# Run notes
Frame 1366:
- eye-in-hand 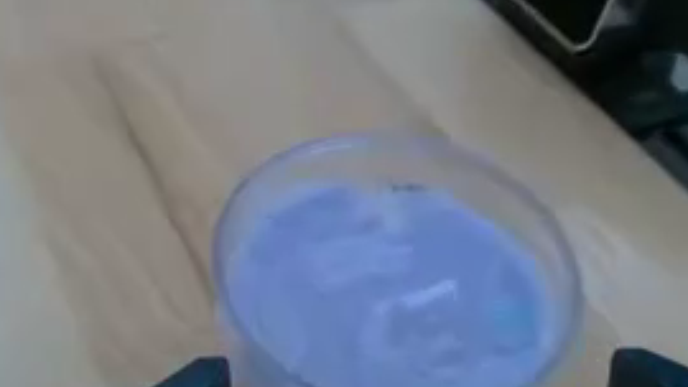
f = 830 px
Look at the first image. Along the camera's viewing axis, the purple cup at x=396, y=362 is 4.4 inches out.
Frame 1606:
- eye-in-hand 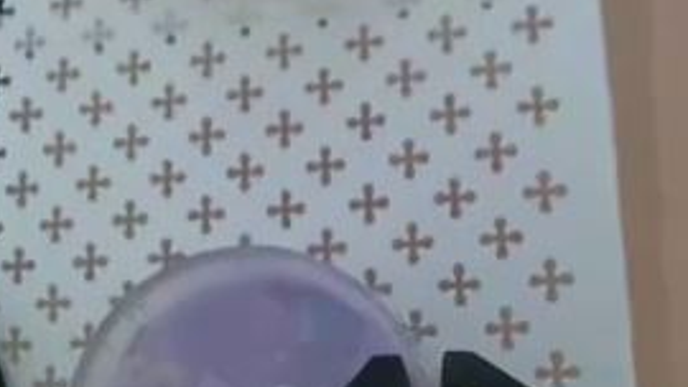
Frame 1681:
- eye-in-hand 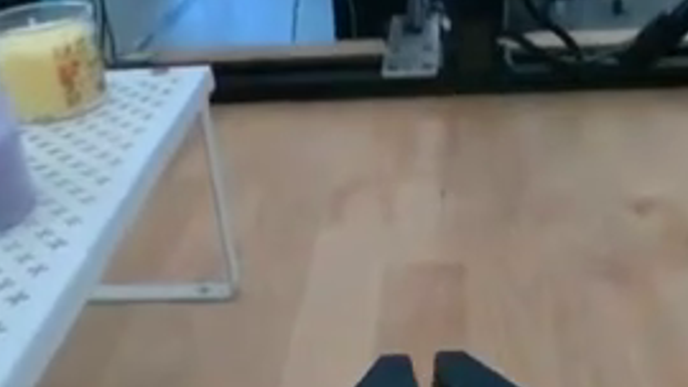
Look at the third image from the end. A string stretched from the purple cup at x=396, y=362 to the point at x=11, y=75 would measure 5.3 inches.
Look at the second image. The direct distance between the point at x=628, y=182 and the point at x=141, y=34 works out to 6.9 inches.
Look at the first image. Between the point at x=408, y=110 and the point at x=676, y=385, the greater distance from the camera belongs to the point at x=408, y=110.
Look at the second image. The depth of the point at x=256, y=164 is 6.0 inches.
